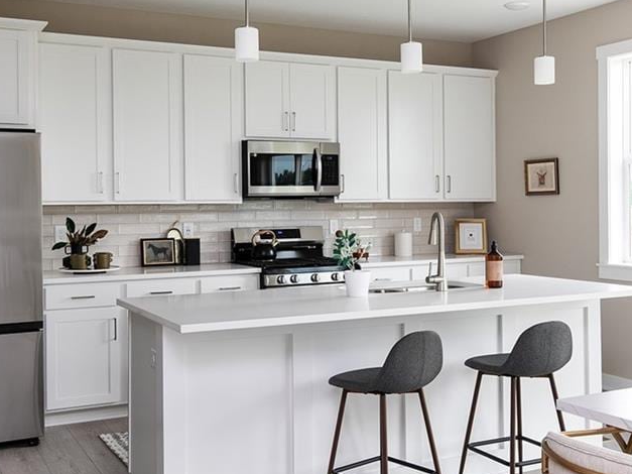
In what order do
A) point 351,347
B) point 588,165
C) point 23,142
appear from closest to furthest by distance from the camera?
point 351,347, point 23,142, point 588,165

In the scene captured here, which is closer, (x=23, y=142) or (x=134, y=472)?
(x=134, y=472)

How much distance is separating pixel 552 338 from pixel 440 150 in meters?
3.21

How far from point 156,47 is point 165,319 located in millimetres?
2842

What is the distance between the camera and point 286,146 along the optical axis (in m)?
5.70

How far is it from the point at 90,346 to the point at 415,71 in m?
2.64

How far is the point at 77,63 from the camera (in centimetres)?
501

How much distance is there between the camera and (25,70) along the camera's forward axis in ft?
14.9

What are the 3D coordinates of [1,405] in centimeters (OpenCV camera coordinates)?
(-173, 93, 434)

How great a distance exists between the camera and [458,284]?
163 inches

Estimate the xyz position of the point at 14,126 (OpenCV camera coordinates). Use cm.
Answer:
(-175, -64, 452)

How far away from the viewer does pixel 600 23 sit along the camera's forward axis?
552 centimetres

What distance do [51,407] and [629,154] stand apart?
413 cm

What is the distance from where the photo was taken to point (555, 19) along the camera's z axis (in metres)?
5.88

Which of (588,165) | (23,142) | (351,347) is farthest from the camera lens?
(588,165)

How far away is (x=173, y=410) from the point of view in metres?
3.11

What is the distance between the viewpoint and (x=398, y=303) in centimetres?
339

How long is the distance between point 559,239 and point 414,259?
1.09 metres

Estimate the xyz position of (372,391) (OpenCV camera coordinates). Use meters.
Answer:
(0.22, 0.60, 3.12)

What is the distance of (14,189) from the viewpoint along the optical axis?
4.32m

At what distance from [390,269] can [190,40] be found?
223 cm

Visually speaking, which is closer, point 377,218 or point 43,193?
point 43,193

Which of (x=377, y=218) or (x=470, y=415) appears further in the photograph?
(x=377, y=218)
